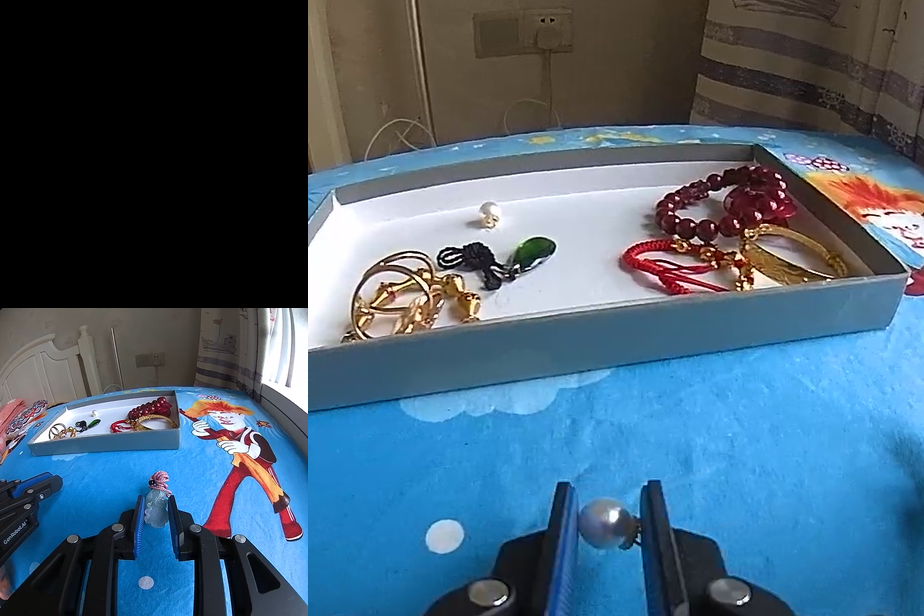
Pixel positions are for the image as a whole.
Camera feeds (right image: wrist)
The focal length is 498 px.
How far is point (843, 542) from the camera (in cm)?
14.3
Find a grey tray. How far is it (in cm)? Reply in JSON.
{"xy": [580, 347], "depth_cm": 18.4}
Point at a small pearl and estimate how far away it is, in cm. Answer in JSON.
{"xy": [488, 216], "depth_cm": 27.4}
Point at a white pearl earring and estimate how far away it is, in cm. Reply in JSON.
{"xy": [600, 523], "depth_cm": 11.4}
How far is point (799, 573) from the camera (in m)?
0.136
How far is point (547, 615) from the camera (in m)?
0.071
